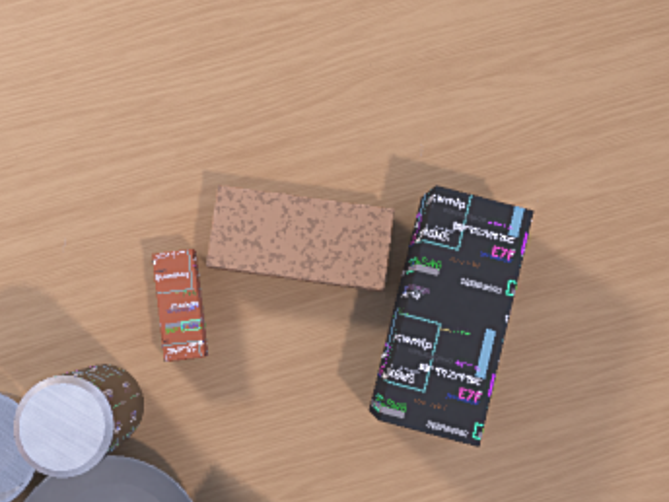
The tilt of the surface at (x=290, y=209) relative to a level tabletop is 0 deg.
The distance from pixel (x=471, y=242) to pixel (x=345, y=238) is 82 mm.
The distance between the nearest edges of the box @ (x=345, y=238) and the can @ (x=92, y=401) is 86 mm.
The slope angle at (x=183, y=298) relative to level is 0 deg.
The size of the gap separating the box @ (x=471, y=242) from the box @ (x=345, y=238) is 12 mm.
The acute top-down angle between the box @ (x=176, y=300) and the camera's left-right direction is 82 deg.
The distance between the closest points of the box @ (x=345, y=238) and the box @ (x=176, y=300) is 7 mm.
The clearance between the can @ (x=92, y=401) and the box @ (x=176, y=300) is 24 mm.
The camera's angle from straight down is 5 deg.
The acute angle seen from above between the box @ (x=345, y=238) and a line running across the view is 8 deg.
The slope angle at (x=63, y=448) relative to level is 0 deg.
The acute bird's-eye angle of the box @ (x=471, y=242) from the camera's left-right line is 76 deg.
